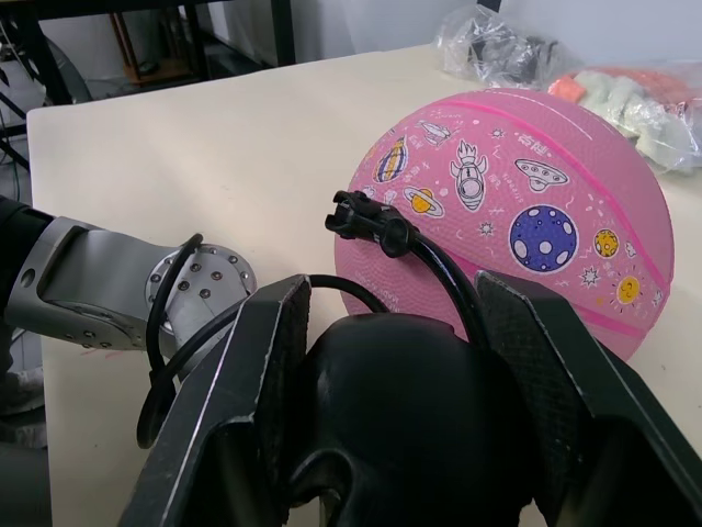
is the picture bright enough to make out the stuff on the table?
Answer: yes, it's well lit
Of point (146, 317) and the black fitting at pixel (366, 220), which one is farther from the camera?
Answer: point (146, 317)
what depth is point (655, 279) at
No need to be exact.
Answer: 19 centimetres
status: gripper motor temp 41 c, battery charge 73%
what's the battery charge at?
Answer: 73%
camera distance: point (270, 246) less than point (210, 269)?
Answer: no
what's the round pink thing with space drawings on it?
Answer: ball
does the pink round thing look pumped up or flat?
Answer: pumped up
